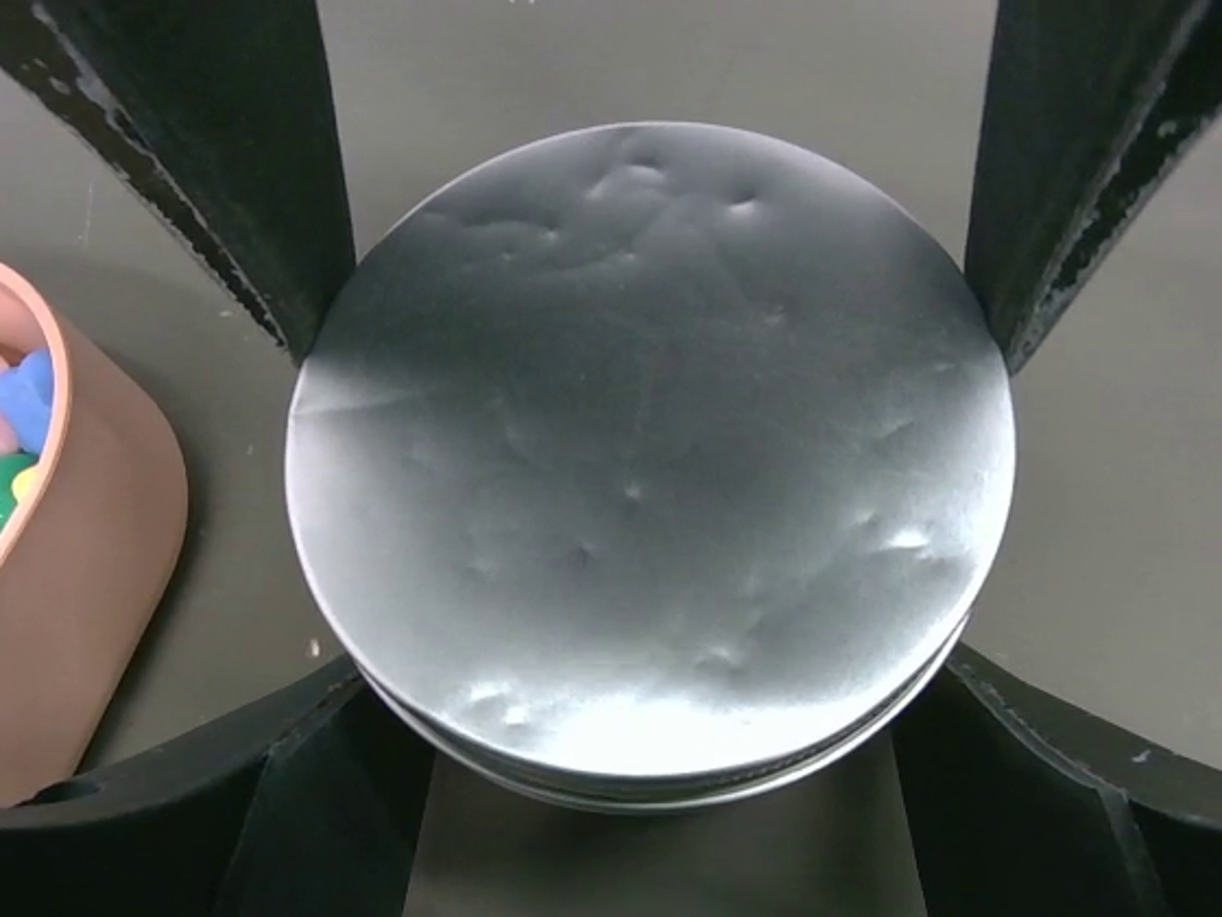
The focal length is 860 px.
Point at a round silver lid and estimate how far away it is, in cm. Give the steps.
Pixel: (653, 431)
Opposite edges: (289, 459), (1013, 459)
Size in pixels = 1013 − 289 = 724 px
Physical size ≈ 7.8 cm
Depth = focal length × physical size / size in pixels = 860 × 7.8 / 724 = 9.3 cm
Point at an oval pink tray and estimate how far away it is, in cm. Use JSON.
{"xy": [46, 623], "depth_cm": 12.7}
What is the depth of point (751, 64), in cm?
20.4
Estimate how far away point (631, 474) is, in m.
0.091
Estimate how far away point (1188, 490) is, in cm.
16.0
